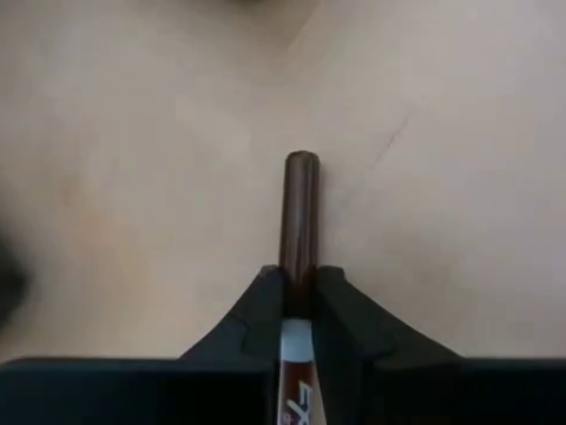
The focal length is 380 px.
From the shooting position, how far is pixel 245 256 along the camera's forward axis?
11.6 cm

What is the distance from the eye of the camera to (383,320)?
0.073 metres

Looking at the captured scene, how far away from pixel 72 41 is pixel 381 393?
15.7cm

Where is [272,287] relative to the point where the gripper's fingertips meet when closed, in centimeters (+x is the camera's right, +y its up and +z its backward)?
(-0.4, 0.2, 2.1)

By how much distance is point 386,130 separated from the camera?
115mm

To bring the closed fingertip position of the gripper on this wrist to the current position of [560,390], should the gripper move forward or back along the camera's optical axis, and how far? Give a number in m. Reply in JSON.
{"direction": "back", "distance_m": 0.072}

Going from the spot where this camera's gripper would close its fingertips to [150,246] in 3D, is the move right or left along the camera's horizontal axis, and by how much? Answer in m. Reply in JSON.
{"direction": "left", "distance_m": 0.046}

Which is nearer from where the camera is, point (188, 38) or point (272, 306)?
point (272, 306)

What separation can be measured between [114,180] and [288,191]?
0.206 feet

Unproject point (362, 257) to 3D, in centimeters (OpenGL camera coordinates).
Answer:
(2.2, -1.3, -11.0)

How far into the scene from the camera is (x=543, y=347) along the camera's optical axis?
0.100m

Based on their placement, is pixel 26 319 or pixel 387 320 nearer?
pixel 387 320

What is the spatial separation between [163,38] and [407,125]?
0.089m

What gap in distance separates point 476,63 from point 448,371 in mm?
101

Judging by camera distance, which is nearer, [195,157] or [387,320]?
[387,320]

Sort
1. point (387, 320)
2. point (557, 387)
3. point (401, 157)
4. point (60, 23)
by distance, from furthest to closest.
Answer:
point (60, 23)
point (401, 157)
point (387, 320)
point (557, 387)

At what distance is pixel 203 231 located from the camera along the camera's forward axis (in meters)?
0.121

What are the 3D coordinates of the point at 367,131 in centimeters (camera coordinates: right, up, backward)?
(2.5, 2.4, -11.6)

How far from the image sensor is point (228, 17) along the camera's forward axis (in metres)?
0.130

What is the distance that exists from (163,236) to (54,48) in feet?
0.293

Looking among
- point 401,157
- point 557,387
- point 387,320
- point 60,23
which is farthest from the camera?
point 60,23

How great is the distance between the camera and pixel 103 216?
0.416ft

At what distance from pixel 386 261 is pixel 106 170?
96 millimetres

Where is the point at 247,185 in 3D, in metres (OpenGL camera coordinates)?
(-0.012, 0.008, -0.122)

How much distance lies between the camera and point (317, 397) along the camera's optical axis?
3.92 inches

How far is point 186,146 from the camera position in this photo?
12.9 centimetres

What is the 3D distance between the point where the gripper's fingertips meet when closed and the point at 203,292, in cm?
2.8
